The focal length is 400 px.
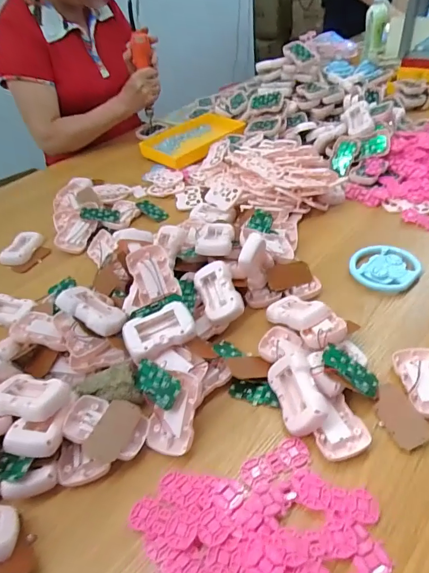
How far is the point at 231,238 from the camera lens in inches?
24.99

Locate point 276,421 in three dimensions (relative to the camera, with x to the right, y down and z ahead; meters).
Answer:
(0.072, 0.155, 0.459)

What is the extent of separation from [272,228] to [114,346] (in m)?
0.336

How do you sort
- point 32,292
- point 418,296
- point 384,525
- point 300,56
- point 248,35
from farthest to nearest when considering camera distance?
point 248,35 > point 300,56 > point 32,292 > point 418,296 > point 384,525

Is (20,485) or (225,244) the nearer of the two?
(20,485)

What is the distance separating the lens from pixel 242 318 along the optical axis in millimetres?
581

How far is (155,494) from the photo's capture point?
40.9cm

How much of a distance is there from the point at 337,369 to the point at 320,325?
0.073 meters

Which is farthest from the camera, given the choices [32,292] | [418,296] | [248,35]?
[248,35]

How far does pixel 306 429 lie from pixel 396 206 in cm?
50.9

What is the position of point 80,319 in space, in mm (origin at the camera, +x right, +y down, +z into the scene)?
(-166, 41, 498)

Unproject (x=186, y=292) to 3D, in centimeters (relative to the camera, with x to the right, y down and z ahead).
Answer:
(-4.2, 0.8, 59.0)

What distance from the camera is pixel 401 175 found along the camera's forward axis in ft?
2.686

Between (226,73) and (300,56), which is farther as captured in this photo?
(226,73)

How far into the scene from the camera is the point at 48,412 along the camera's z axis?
0.428 m

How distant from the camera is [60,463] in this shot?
1.413ft

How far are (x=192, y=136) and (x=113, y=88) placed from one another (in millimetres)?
293

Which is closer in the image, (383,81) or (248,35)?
(383,81)

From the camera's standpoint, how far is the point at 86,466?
42.8cm

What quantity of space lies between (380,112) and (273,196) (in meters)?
0.337

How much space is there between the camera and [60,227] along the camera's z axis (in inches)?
31.20

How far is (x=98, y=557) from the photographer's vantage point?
37.4cm

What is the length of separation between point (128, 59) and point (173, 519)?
1000 millimetres
